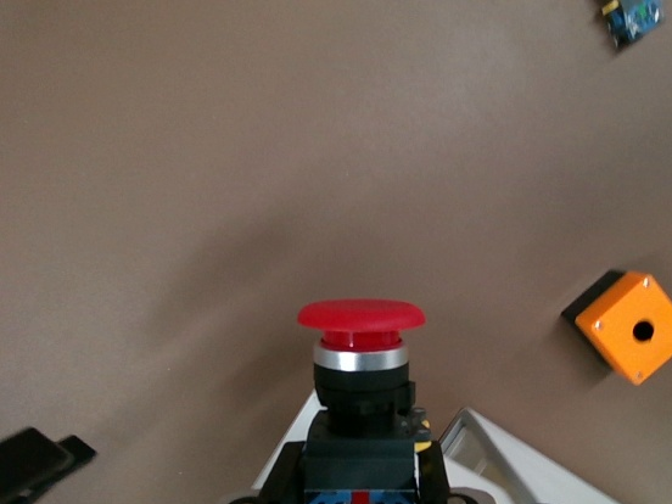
The breadth of the orange cube at (630, 325) is about 3.1 in.
In this image, the depth of the button at (362, 353) is roughly 5.3 in.
